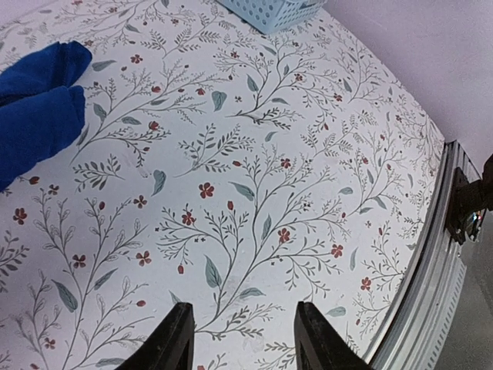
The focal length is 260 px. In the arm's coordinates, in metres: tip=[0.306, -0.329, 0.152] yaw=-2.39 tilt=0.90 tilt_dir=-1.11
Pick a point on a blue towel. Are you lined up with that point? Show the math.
Blue towel: at (41, 109)
Spot straight below the gripper: (190, 298)
Error right in the image ≈ -0.157 m
Error up in the image ≈ 0.138 m
Image right, in the arm's axes = (cos(yaw), sin(yaw)) = (cos(-2.39), sin(-2.39)) = (-0.731, -0.683)
Image up, in the arm's axes = (-sin(yaw), cos(yaw)) = (0.683, -0.731)
Move = error right × image right + error up × image up = -0.157 × (-0.731, -0.683) + 0.138 × (0.683, -0.731) = (0.209, 0.006) m
Goal = tip + move = (0.306, -0.329) + (0.209, 0.006) = (0.515, -0.323) m
Length of the move = √(0.209² + 0.006²) = 0.209 m
Lined up (within 0.02 m)? 0.209 ≥ 0.02, so no
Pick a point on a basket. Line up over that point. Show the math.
Basket: at (271, 15)
Spot straight below the gripper: (190, 298)
Error right in the image ≈ 0.080 m
Error up in the image ≈ 0.390 m
Image right, in the arm's axes = (cos(yaw), sin(yaw)) = (cos(-2.39), sin(-2.39)) = (-0.731, -0.683)
Image up, in the arm's axes = (-sin(yaw), cos(yaw)) = (0.683, -0.731)
Move = error right × image right + error up × image up = 0.080 × (-0.731, -0.683) + 0.390 × (0.683, -0.731) = (0.208, -0.340) m
Goal = tip + move = (0.306, -0.329) + (0.208, -0.340) = (0.514, -0.669) m
Length of the move = √(0.208² + (-0.340)²) = 0.399 m
Lined up to begin with (within 0.02 m)? 0.399 ≥ 0.02, so no
